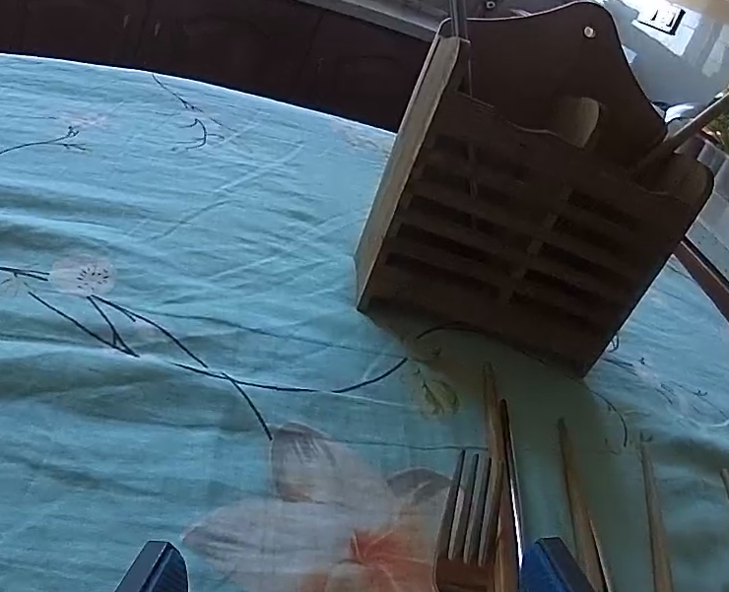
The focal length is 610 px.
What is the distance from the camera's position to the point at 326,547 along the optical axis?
18.6cm

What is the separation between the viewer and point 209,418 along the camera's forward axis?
8.44 inches

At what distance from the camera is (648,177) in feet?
1.028

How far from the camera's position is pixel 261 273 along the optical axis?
30.3 centimetres

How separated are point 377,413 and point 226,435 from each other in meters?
0.067

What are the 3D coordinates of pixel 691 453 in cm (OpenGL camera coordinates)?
(18.6, -8.2, -30.8)

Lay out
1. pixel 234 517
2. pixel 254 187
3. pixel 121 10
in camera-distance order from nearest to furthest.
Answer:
pixel 234 517 → pixel 254 187 → pixel 121 10

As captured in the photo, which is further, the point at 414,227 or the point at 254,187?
the point at 254,187

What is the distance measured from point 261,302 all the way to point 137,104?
0.832ft

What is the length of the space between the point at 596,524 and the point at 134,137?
0.358 metres

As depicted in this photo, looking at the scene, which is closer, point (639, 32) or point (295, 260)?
point (295, 260)

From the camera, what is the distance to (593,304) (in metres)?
0.310

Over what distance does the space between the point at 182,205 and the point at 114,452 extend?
0.590 ft

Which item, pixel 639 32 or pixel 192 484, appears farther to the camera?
pixel 639 32

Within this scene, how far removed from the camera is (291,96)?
1322 millimetres

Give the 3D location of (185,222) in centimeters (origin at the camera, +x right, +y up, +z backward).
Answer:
(-9.4, 4.1, -31.9)

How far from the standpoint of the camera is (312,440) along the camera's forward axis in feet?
0.732

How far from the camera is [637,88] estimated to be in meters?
0.303

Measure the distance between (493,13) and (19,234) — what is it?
182.4 centimetres

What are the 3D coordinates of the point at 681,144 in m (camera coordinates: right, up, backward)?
(0.173, 0.090, -0.306)

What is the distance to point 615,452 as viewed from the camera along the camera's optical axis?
284 mm

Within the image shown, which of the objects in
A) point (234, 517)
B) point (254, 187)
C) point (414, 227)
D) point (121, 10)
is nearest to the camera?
point (234, 517)

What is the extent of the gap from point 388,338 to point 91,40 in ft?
3.870
